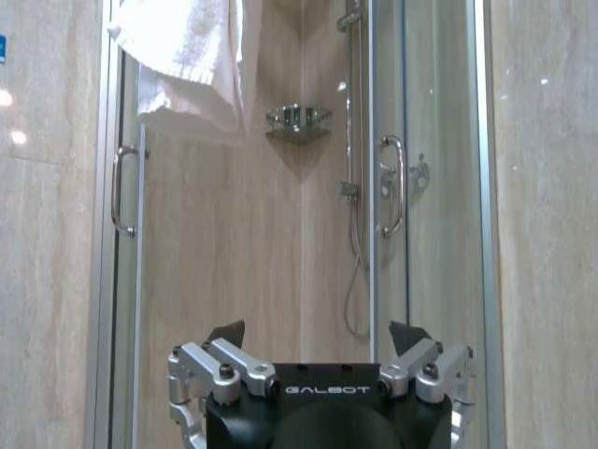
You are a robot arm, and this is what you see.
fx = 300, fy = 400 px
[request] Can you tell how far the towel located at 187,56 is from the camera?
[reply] Roughly 42.5 cm from the viewpoint.
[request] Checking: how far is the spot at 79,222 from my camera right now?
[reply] Looks like 95.6 cm.
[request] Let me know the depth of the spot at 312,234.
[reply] Roughly 141.8 cm.
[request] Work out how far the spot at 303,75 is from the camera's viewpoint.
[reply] About 152.6 cm from the camera.
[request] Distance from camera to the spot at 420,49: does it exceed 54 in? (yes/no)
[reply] no
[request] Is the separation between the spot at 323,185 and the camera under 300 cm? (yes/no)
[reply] yes
